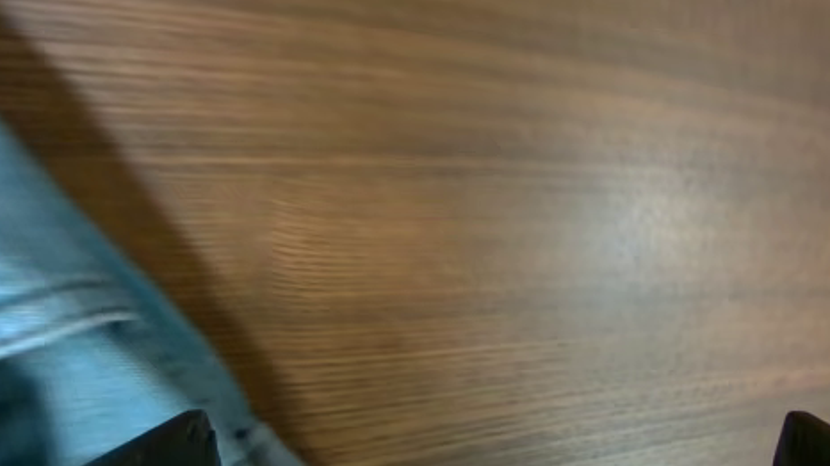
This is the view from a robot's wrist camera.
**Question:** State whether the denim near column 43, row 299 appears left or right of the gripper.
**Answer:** left

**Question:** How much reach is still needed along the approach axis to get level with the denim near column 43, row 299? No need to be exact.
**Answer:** ~6 cm

